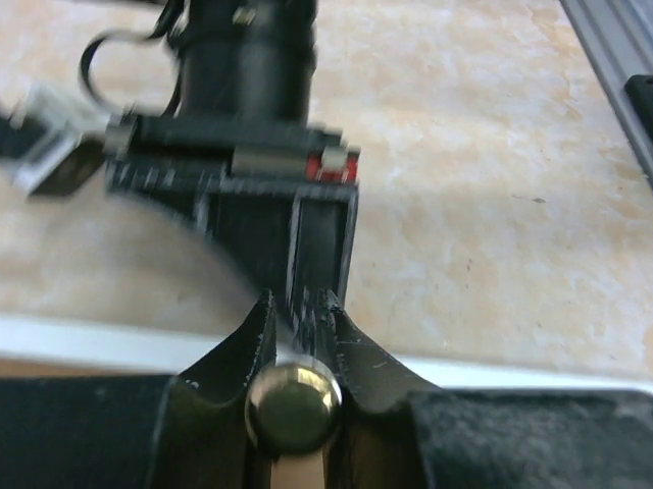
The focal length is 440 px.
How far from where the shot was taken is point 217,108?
170 millimetres

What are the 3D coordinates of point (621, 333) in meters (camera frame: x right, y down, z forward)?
(0.164, 0.050, 0.253)

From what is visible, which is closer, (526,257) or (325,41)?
(526,257)

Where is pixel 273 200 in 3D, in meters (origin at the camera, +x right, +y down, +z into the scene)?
(-0.021, -0.018, 0.176)

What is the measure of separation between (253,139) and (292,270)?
0.056 meters

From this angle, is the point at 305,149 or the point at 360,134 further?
the point at 360,134

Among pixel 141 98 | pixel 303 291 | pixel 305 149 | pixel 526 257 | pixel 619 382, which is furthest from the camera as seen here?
pixel 141 98

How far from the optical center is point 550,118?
13.79 inches

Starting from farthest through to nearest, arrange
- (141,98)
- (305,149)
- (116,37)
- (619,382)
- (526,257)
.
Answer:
(116,37) → (141,98) → (526,257) → (619,382) → (305,149)

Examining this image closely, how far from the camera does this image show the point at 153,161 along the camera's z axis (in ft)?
0.547

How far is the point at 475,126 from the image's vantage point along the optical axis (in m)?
0.335

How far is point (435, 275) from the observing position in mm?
259

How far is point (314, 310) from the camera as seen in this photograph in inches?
7.41

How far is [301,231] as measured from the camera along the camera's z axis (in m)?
0.178

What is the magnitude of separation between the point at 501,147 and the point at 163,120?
25.1 centimetres

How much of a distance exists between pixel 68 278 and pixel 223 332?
91mm

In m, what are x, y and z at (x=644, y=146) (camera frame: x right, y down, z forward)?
(0.238, -0.074, 0.342)

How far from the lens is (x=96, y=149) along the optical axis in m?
0.188

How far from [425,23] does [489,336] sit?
11.79 inches

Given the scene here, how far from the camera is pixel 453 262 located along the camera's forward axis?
265 millimetres

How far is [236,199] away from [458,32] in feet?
1.071

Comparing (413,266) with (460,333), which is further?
(413,266)

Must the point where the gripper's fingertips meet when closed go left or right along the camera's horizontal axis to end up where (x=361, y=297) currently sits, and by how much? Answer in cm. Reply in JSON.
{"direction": "right", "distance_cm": 2.8}

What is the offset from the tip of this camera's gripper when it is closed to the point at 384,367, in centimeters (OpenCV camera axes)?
(2.0, 0.5, -6.1)

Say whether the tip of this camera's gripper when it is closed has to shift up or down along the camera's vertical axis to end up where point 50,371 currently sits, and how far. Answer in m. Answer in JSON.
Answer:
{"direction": "down", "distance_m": 0.042}

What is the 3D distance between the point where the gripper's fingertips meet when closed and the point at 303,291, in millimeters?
37

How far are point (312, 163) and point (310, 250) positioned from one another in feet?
0.116
